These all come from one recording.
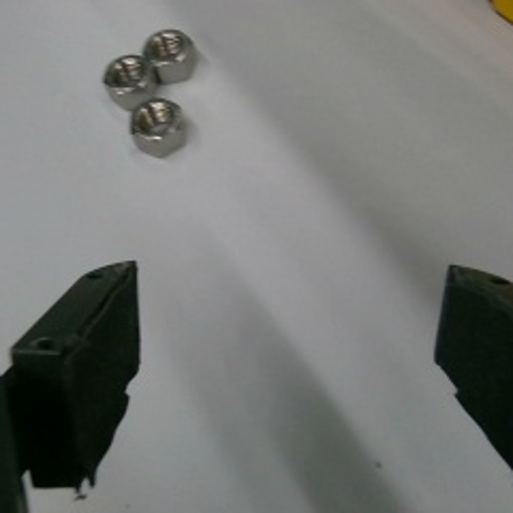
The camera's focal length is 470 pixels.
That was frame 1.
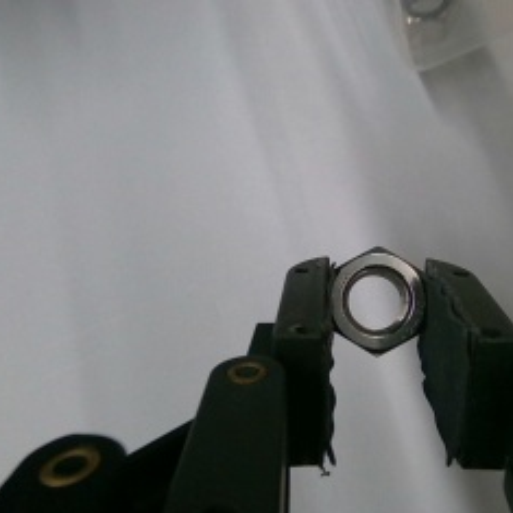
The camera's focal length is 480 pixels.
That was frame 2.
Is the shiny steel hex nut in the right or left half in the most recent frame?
Right.

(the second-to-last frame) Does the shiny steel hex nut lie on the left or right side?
Left.

